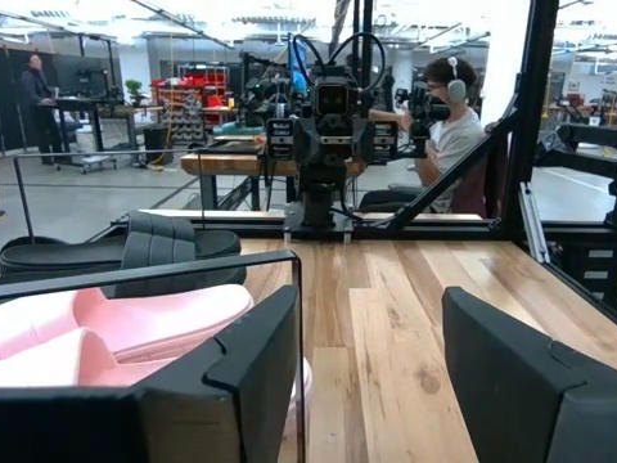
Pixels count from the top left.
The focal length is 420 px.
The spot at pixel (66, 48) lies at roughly 509 cm from the camera.
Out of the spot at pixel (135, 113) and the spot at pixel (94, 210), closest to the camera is the spot at pixel (94, 210).
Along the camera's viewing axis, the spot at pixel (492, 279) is 61 cm out.
